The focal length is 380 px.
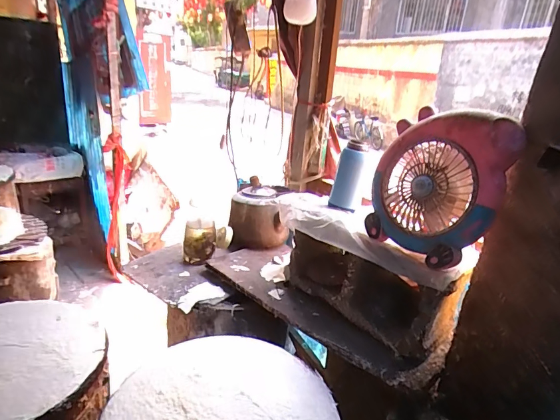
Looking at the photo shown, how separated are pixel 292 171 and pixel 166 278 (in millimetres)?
564

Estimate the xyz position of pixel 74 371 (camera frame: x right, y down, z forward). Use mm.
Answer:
(-370, 290, 685)

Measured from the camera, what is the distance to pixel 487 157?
66.5cm

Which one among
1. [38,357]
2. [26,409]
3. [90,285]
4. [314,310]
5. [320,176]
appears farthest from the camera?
[90,285]

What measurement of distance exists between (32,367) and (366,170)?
2.727ft

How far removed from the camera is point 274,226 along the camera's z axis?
115.7 cm

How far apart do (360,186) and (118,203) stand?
7.078 ft

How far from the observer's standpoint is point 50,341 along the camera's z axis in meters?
0.746

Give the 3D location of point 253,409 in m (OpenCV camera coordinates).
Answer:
(-0.043, 0.324, 0.619)

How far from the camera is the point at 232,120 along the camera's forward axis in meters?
1.522

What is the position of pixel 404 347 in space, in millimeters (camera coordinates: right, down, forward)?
(254, 283, 781)

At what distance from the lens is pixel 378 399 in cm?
78.7

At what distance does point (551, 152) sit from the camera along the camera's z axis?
609 millimetres

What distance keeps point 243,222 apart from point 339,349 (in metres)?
0.492

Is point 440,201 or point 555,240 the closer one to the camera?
point 555,240

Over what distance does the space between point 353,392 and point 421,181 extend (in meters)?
0.497

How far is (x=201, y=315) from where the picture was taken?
941mm

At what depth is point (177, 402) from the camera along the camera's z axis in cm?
61.4

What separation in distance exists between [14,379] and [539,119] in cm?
100.4

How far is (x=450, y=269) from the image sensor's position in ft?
2.354

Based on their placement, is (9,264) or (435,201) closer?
(435,201)

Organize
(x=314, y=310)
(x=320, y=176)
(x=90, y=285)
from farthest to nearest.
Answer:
(x=90, y=285) > (x=320, y=176) > (x=314, y=310)

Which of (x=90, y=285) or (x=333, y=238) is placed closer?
(x=333, y=238)
